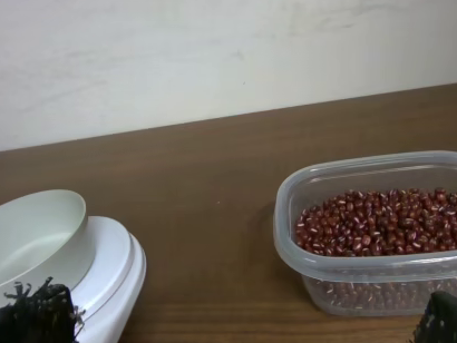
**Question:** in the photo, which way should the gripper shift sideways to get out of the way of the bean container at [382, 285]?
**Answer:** left

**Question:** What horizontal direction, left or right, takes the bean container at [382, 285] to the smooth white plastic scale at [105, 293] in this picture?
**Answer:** left

